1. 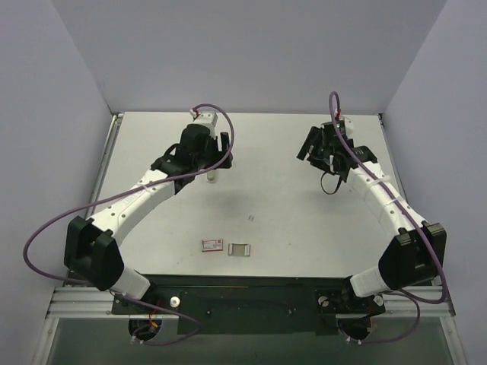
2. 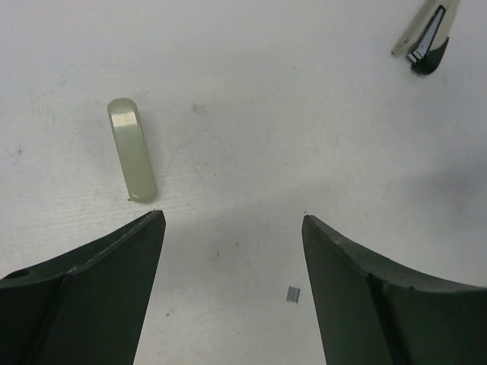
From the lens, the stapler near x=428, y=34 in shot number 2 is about 421 mm away.
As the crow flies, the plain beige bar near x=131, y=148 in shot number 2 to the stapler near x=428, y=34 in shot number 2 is 434 mm.
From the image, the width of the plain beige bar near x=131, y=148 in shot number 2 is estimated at 28 mm.
